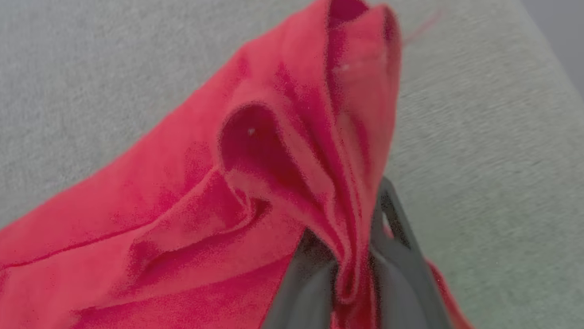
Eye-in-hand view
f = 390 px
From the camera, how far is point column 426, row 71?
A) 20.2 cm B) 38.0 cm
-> A
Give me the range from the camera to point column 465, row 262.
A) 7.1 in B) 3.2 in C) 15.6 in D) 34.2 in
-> A
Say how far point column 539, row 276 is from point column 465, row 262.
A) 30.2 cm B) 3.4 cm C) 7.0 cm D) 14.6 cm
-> B
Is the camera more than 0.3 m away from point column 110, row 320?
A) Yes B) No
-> B
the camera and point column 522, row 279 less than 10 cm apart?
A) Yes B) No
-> B
